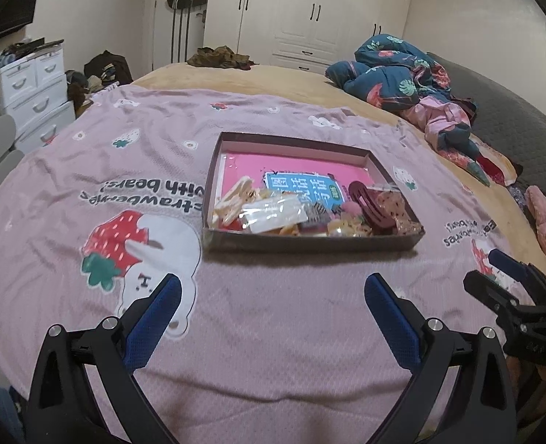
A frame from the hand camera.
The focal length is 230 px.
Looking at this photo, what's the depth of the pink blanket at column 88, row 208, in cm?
Roughly 24.5 cm.
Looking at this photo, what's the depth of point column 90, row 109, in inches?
Around 17.9 in.
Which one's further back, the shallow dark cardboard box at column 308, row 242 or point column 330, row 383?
That would be the shallow dark cardboard box at column 308, row 242.
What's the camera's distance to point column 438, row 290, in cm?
Point column 438, row 290 sits about 24.6 cm away.
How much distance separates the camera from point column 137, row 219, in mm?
That's 252 mm.
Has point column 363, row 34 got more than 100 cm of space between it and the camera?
yes
